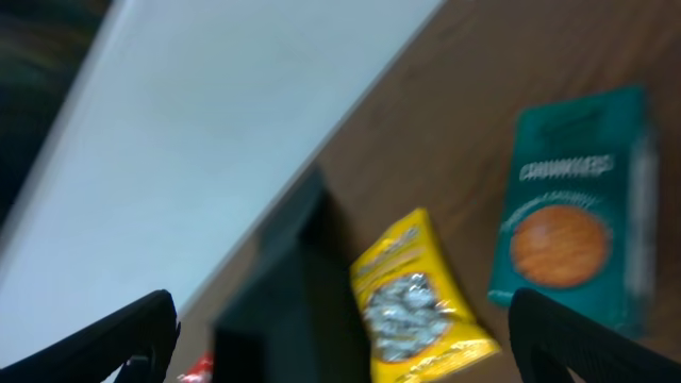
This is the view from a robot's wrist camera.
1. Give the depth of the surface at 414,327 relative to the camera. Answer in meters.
About 0.293m from the camera.
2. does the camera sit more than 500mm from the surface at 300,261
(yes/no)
no
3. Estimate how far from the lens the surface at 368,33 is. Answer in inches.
Its depth is about 22.4in.
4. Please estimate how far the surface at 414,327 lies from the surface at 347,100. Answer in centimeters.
My estimate is 43.6cm.
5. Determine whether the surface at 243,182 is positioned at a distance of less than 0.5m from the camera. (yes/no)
no
